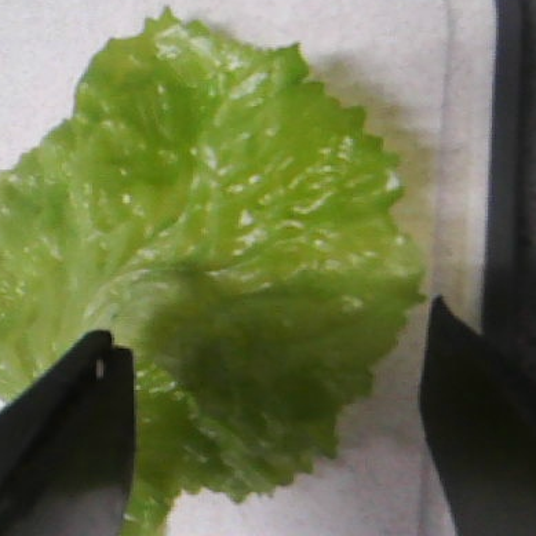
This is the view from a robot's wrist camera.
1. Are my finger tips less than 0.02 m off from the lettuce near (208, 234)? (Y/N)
N.
